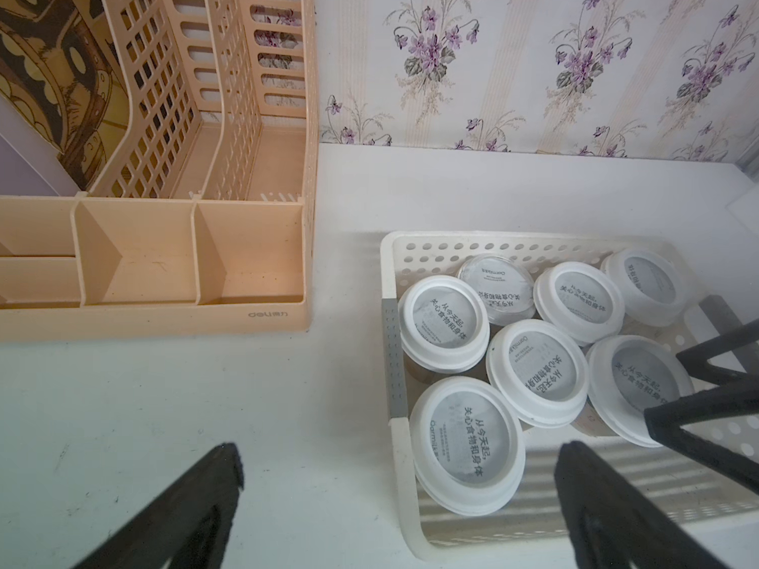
### how far is the basket at <180, 251> off the gripper centerline, left or right (centimeters)?
19.2cm left

### Along the tool's pointing axis, how far past the tip is the basket at <180, 251> (centimeters)?
Around 20.8cm

